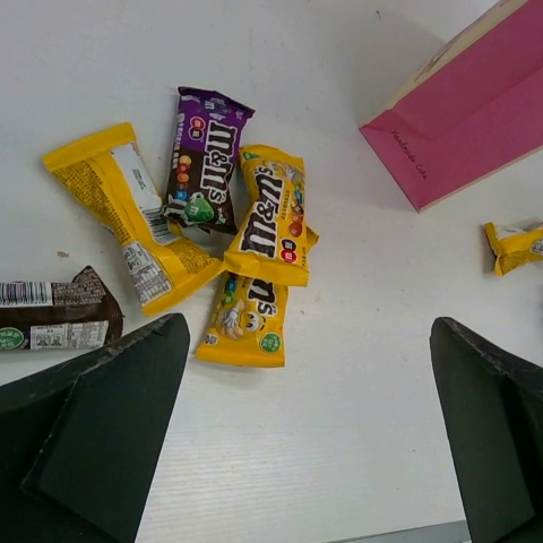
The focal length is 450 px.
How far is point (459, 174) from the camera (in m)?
0.41
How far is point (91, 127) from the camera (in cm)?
32.1
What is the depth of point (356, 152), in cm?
44.3
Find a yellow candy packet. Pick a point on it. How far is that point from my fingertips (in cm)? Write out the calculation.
Where the fingertips would meet: pixel (306, 326), depth ~ 14.9 cm
Yellow candy packet: pixel (101, 169), depth ~ 30.0 cm
Ahead = object depth - fingertip depth = 30.0 - 14.9 = 15.1 cm
Right of the fingertips ~ -14.5 cm
Down from the fingertips ~ -8.9 cm
Straight-line distance = sqrt(ahead**2 + right**2 + down**2) = sqrt(15.1**2 + (-14.5)**2 + (-8.9)**2) = 22.7 cm
